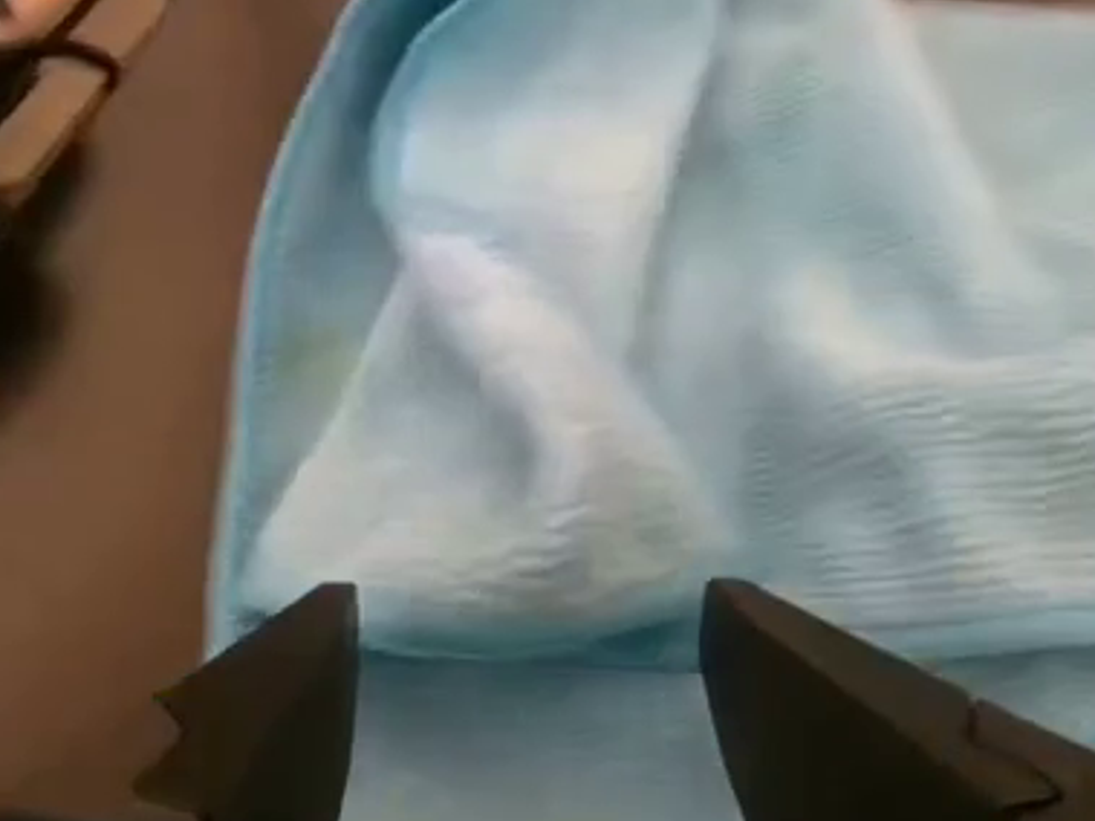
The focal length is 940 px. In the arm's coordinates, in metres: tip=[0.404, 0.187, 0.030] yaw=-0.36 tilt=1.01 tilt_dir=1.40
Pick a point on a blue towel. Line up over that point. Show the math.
Blue towel: pixel (795, 281)
Going straight down, the gripper lands at: (554, 665)
Offset right in the image ≈ 0.043 m
Offset up in the image ≈ 0.060 m
Image right, in the arm's axes = (cos(yaw), sin(yaw)) = (cos(-0.36), sin(-0.36)) = (0.936, -0.352)
Image up, in the arm's axes = (-sin(yaw), cos(yaw)) = (0.352, 0.936)
Move = offset right * image right + offset up * image up = 0.043 * (0.936, -0.352) + 0.060 * (0.352, 0.936) = (0.061, 0.041) m
Target = tip + move = (0.404, 0.187) + (0.061, 0.041) = (0.465, 0.228) m
Length of the move = sqrt(0.061^2 + 0.041^2) = 0.073 m
Lined up to begin with (within 0.02 m)? 0.073 >= 0.02, so no
